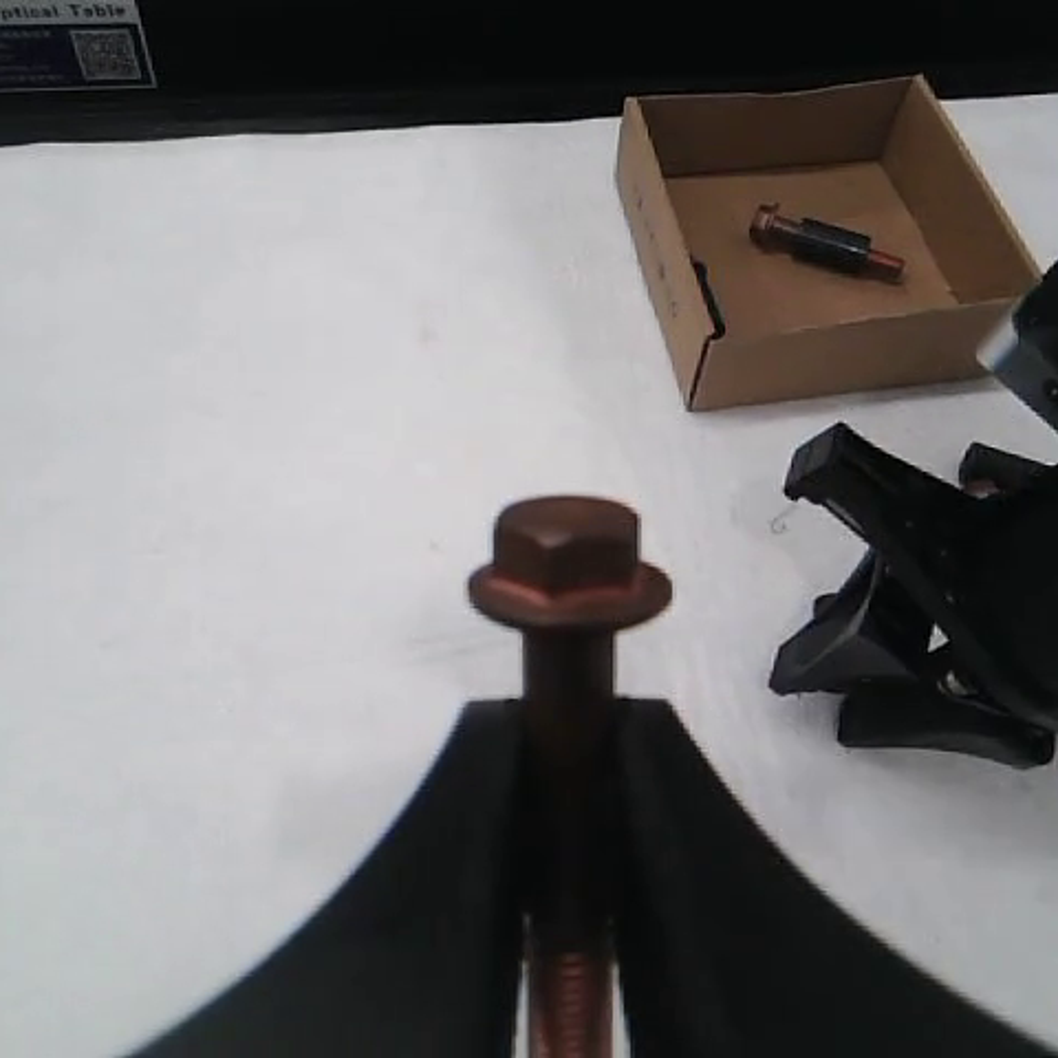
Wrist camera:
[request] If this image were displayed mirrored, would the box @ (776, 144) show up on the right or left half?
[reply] left
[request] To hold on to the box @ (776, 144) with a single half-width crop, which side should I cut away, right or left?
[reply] left
